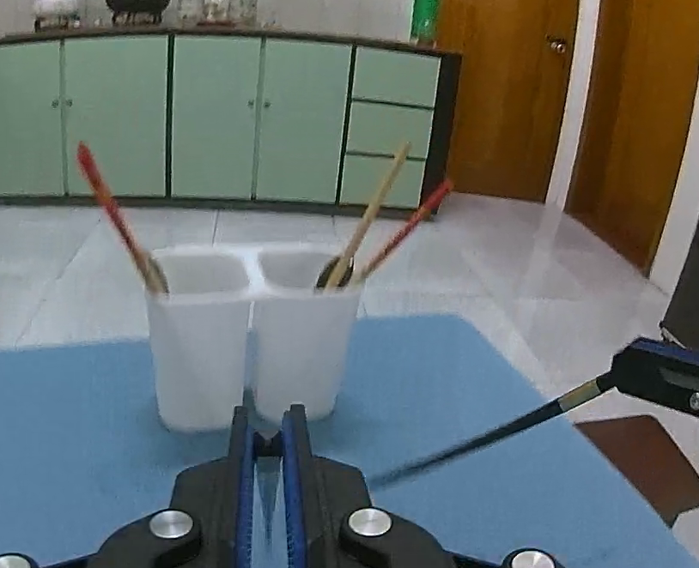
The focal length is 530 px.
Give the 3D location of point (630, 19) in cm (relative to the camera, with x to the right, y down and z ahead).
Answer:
(162.9, -144.0, 236.6)

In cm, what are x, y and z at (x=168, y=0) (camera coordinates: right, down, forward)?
(-75.0, -125.8, 197.3)

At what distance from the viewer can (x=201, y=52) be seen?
187.0 cm

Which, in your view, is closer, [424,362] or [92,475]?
[92,475]

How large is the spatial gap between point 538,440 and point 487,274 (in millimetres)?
1584

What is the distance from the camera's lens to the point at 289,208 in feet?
7.386

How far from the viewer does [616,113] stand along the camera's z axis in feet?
8.515

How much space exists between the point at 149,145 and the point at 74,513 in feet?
6.489

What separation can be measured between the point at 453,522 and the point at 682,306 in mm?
1635

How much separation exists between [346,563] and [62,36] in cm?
224.7

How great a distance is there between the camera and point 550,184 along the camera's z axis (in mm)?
3000

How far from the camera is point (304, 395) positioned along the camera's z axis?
39.3 cm

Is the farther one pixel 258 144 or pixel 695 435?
pixel 258 144

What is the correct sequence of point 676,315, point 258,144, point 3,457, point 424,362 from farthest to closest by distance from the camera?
point 258,144
point 676,315
point 424,362
point 3,457

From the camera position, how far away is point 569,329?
1674 mm

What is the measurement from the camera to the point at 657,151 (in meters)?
2.266

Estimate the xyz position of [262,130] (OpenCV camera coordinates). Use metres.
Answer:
(-0.345, -0.628, 2.069)

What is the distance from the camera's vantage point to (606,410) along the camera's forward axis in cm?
129.3

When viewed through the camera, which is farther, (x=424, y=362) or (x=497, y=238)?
(x=497, y=238)

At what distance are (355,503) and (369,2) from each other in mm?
2684

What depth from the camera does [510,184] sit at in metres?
2.963

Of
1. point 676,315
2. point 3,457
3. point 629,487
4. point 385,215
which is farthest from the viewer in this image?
point 385,215

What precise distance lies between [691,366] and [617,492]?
0.913 ft
